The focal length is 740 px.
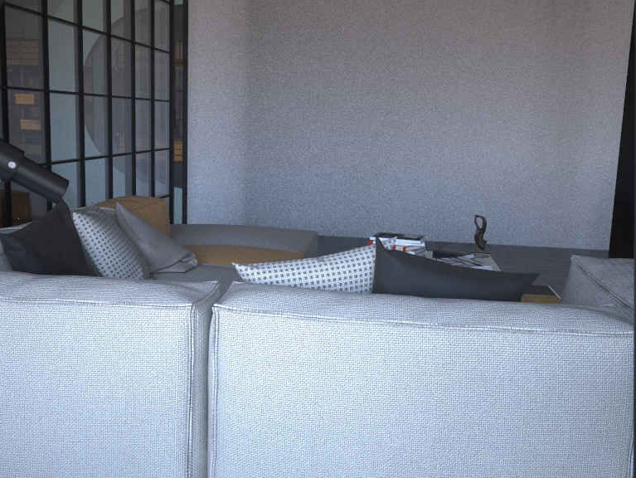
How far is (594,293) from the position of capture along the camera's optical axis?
7.39 ft

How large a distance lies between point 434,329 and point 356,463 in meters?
0.37

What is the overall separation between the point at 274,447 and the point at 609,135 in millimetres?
5705

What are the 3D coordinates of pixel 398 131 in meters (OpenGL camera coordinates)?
(0.74, 0.99, -6.76)

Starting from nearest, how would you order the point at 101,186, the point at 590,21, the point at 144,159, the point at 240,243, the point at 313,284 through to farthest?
the point at 313,284 < the point at 240,243 < the point at 101,186 < the point at 144,159 < the point at 590,21

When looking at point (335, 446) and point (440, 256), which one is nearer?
point (335, 446)

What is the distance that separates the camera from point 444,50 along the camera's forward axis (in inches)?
260

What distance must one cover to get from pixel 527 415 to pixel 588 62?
5526 millimetres

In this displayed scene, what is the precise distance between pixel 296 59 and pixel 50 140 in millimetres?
3332

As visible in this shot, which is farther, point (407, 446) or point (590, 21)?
point (590, 21)

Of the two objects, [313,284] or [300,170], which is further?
[300,170]

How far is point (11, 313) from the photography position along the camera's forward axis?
1.82 meters

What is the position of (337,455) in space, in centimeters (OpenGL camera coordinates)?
(5, -51, -174)

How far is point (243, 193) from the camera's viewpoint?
23.0ft

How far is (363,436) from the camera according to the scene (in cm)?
173

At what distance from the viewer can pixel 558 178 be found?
6.69 metres

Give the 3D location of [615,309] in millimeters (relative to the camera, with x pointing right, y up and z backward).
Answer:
(755, -180, -1872)

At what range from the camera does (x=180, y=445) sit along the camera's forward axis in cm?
183

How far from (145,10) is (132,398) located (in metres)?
4.04

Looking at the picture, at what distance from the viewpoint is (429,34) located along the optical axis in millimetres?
6604

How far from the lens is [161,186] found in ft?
18.9

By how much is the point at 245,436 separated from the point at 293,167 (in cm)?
526

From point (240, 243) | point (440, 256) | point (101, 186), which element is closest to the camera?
point (440, 256)
